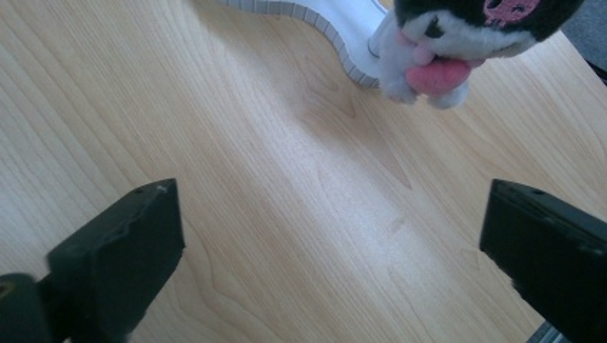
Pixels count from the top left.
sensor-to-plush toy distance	12.6 cm
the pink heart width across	1.6 cm
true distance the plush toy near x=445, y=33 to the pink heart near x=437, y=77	2.6 cm
